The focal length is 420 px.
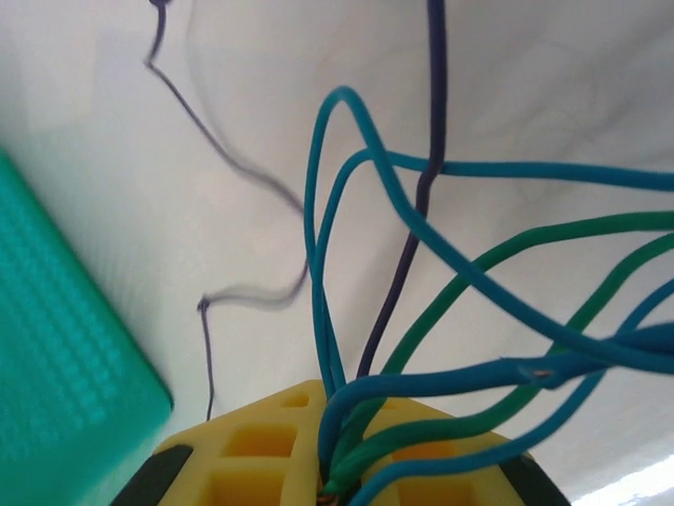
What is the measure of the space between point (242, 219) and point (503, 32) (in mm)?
125

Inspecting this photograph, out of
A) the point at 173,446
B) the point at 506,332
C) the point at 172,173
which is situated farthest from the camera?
the point at 172,173

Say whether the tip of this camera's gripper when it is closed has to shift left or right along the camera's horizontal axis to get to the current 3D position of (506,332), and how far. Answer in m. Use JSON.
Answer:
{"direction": "right", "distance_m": 0.052}

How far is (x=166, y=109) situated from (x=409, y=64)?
0.128m

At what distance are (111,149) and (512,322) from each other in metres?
0.231

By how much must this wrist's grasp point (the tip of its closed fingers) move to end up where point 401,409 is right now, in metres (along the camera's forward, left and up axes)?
(-0.019, -0.011, 0.005)

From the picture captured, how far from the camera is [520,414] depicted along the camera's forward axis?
132mm

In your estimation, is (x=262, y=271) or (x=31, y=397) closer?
(x=262, y=271)

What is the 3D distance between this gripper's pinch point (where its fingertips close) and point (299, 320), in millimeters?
89

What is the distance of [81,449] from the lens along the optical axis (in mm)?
215

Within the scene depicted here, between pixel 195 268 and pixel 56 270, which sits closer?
pixel 195 268

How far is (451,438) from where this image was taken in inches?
2.55

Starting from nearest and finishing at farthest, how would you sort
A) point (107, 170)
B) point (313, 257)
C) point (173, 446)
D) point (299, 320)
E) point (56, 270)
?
point (173, 446) < point (313, 257) < point (299, 320) < point (107, 170) < point (56, 270)

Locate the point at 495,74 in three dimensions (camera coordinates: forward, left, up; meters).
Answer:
(0.111, -0.043, 0.048)

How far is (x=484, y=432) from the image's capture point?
2.66 inches

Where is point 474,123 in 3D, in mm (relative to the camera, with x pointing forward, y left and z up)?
(117, -40, 37)

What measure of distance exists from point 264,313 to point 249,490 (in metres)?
0.137

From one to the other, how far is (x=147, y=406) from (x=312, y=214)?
7.18 inches

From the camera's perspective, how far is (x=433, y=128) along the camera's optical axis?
0.125 m

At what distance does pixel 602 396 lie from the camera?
0.116m

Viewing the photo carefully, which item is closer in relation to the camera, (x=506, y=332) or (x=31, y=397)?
(x=506, y=332)

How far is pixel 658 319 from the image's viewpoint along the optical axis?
103 millimetres

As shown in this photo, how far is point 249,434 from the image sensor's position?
70mm

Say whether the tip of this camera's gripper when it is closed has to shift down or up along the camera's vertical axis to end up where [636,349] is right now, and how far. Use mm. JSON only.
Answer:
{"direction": "up", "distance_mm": 22}

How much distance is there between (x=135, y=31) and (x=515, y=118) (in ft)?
0.602

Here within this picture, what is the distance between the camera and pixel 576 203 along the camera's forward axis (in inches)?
4.23

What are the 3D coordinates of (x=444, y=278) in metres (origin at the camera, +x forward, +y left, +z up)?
(0.136, -0.036, -0.008)
